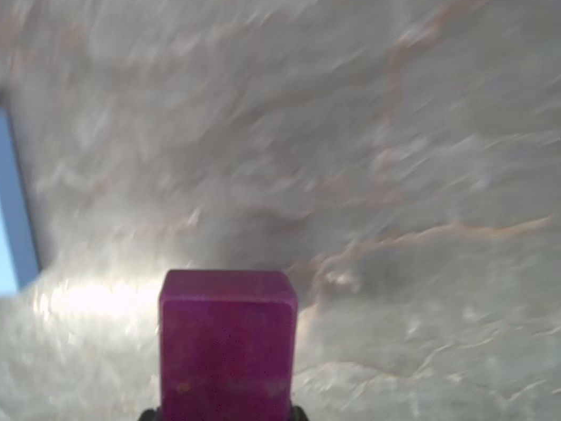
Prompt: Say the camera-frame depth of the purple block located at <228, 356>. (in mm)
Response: The purple block located at <228, 356> sits about 73 millimetres away.

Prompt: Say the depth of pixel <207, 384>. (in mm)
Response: Pixel <207, 384> sits about 74 millimetres away.

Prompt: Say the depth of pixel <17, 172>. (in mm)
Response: Pixel <17, 172> sits about 119 millimetres away.

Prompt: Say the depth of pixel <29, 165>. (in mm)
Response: Pixel <29, 165> sits about 120 millimetres away.

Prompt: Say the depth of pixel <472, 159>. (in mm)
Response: Pixel <472, 159> sits about 138 millimetres away.

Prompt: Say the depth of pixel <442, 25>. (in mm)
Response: Pixel <442, 25> sits about 128 millimetres away.

